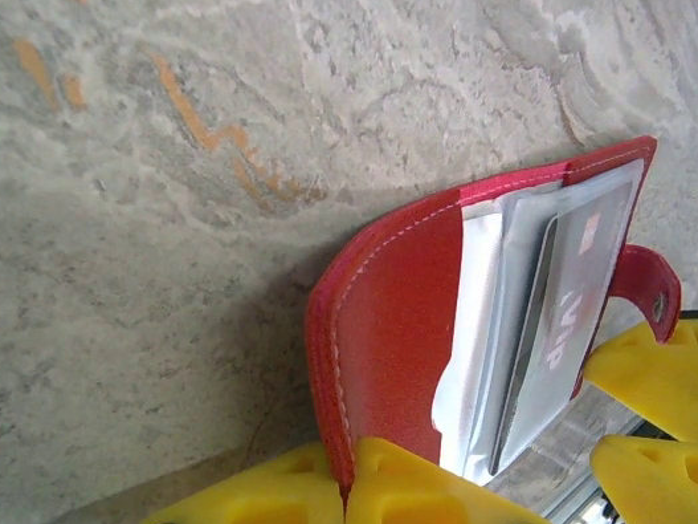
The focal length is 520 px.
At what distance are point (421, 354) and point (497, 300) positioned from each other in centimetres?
3.0

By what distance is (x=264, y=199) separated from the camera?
7.7 cm

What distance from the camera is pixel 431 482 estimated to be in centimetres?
7.3

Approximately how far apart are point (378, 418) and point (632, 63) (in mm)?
123

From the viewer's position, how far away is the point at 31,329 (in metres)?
0.060

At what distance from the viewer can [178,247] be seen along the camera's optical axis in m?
0.070

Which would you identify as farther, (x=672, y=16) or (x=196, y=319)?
(x=672, y=16)

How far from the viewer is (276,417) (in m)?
0.096

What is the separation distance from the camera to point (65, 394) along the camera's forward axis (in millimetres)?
66

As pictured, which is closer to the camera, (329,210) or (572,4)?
(329,210)

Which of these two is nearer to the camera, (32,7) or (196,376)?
(32,7)

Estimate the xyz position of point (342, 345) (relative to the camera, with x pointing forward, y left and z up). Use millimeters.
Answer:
(91, 1, -15)

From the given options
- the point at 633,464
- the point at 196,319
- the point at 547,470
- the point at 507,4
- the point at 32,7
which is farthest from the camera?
the point at 547,470

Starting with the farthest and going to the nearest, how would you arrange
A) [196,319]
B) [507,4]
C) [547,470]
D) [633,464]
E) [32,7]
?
[547,470], [633,464], [507,4], [196,319], [32,7]

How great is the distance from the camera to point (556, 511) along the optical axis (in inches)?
11.51

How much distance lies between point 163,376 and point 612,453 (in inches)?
5.74

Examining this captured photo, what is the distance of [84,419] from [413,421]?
0.241 feet

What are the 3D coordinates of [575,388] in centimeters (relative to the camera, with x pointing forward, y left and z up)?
(20.7, -9.0, -5.0)

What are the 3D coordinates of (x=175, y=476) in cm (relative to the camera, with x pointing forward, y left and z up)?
(8.4, 2.9, -3.5)

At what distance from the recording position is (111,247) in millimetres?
64

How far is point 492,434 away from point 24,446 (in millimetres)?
130

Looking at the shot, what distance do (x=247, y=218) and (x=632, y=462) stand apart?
143 millimetres

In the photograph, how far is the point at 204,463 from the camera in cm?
8.7
